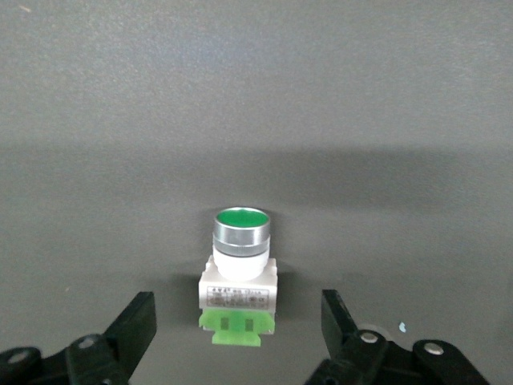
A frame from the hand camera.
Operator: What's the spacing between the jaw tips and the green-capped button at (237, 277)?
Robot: Around 28 millimeters, I'd say.
